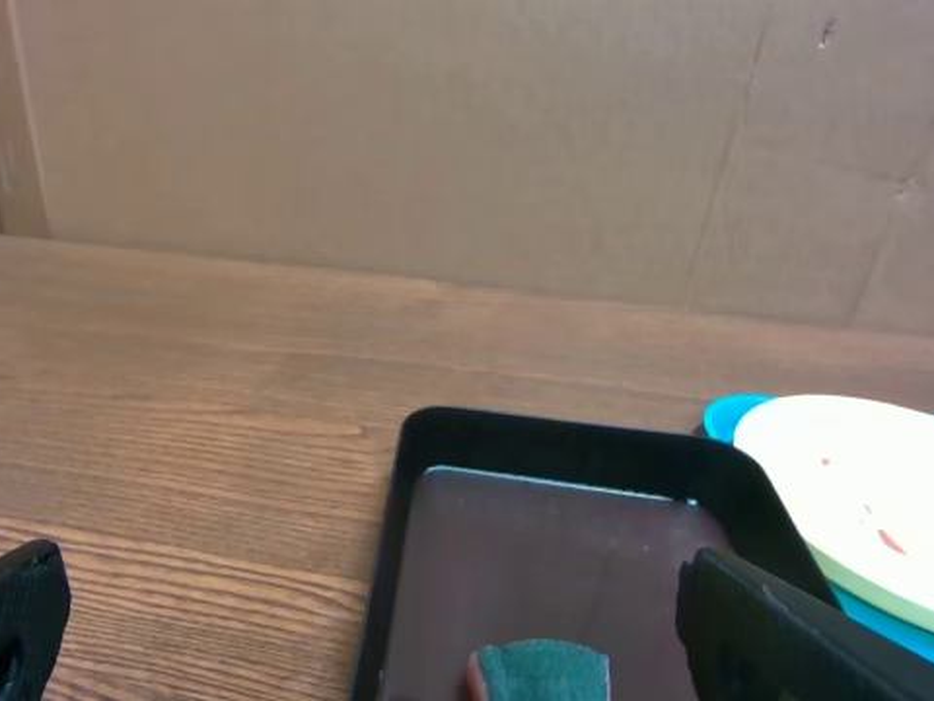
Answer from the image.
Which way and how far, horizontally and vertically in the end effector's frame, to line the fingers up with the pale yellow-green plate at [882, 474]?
right by 30.5 cm / down by 15.9 cm
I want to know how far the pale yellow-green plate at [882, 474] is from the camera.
37.6 cm
